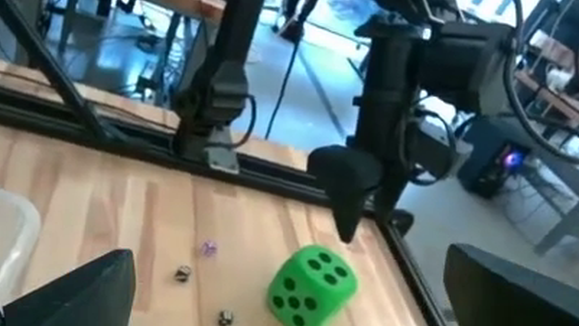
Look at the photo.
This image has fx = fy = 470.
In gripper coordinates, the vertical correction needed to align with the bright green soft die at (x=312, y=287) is 233 millimetres down.
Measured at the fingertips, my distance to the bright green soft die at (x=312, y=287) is 438 millimetres.
